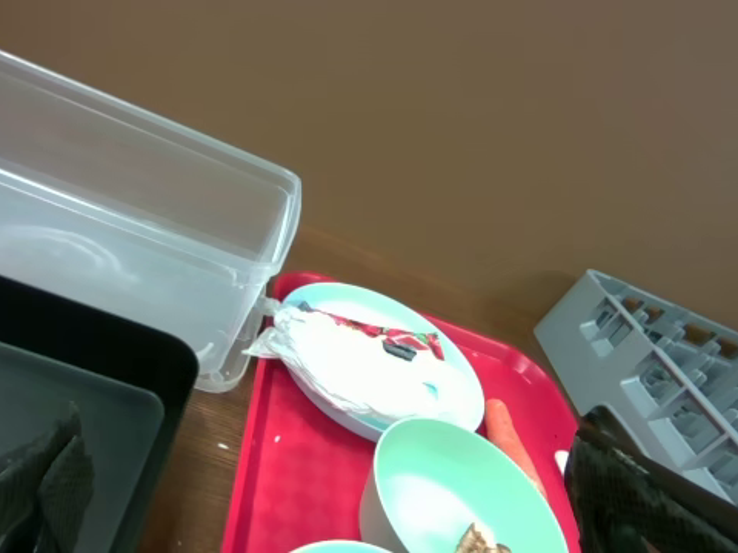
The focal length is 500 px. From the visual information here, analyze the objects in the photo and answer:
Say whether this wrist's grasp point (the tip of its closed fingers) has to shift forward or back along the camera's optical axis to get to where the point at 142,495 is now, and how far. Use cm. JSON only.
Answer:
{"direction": "forward", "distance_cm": 13.7}

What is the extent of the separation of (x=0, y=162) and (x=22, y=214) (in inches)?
8.25

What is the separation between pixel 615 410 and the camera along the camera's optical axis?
0.485 m

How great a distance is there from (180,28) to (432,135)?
292 mm

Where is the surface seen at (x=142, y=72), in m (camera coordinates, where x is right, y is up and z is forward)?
(-0.247, 0.222, 0.522)

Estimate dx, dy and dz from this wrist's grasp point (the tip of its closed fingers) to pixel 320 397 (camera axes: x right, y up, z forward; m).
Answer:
(-0.025, -0.049, 0.246)

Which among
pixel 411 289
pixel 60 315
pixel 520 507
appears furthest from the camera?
pixel 411 289

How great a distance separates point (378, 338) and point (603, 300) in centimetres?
27.8

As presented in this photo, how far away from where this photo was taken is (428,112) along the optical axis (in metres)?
0.553

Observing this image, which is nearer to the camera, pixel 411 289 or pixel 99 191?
pixel 99 191

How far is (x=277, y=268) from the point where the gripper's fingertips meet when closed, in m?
0.198

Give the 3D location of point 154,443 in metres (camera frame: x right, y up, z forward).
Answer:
(-0.120, -0.093, 0.269)

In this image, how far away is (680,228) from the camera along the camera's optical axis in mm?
627

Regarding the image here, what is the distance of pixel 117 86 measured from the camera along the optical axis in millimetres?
528

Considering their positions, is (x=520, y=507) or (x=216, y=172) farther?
(x=216, y=172)

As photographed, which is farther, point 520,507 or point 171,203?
point 171,203

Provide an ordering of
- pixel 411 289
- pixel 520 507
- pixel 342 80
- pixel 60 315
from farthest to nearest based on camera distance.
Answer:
1. pixel 411 289
2. pixel 342 80
3. pixel 520 507
4. pixel 60 315

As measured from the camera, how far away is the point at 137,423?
0.276 meters

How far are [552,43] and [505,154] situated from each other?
0.119m

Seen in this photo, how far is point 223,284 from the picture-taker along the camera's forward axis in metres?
0.279

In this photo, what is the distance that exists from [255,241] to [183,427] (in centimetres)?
20.5

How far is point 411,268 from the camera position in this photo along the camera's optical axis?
2.113 ft

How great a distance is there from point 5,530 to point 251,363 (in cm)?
29.7

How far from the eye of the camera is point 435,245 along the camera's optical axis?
0.632 metres

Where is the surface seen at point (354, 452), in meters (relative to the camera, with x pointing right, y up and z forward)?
(-0.010, -0.119, 0.336)

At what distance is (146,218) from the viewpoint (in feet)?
1.430

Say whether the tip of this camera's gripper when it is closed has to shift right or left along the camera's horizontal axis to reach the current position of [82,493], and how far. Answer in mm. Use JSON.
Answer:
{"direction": "left", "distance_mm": 45}
